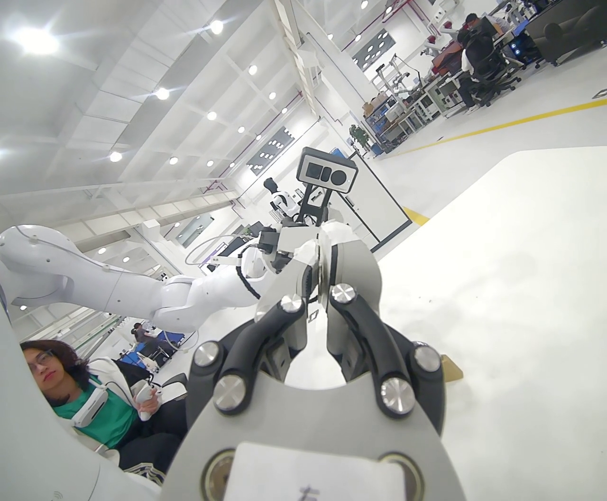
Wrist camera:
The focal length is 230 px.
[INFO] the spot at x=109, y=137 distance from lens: 3.25 meters
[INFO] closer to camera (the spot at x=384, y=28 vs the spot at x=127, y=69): The spot at x=127, y=69
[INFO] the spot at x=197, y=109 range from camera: 4.17 meters
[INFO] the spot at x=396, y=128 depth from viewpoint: 5.66 meters
